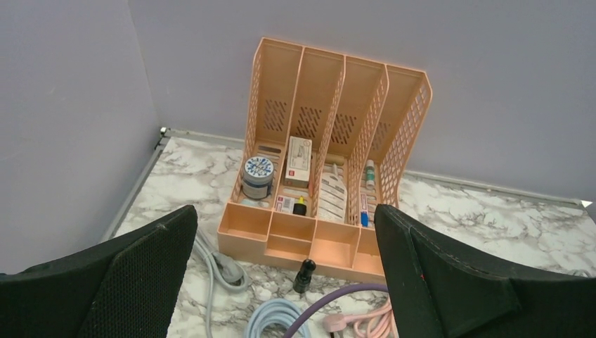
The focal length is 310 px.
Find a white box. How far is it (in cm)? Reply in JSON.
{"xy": [298, 160], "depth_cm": 69.2}
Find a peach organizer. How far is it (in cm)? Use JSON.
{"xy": [330, 84], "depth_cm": 62.9}
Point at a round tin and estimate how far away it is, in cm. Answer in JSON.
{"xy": [257, 170], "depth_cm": 61.7}
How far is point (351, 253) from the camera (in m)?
0.57
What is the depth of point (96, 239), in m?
0.58
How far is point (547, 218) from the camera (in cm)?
76.5
